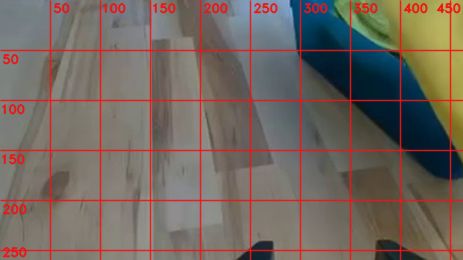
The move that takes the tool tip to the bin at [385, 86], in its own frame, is 5.9 cm to the right, 1.8 cm up and 22.4 cm forward.
